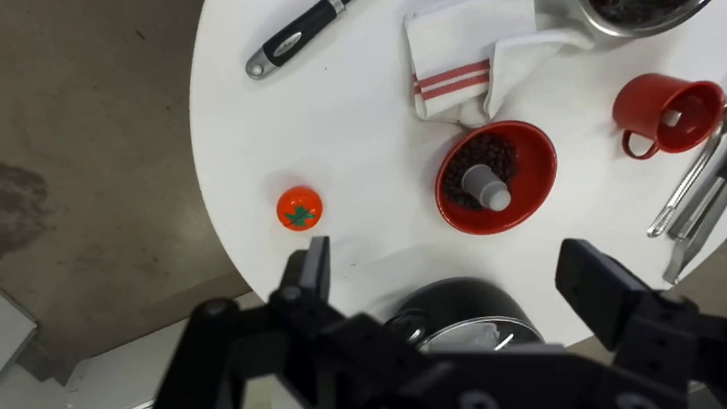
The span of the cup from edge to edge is 4.0 cm.
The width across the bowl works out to 16.3 cm.
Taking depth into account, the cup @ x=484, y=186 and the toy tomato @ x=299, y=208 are 23.9 cm apart.
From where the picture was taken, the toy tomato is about 53.0 cm away.
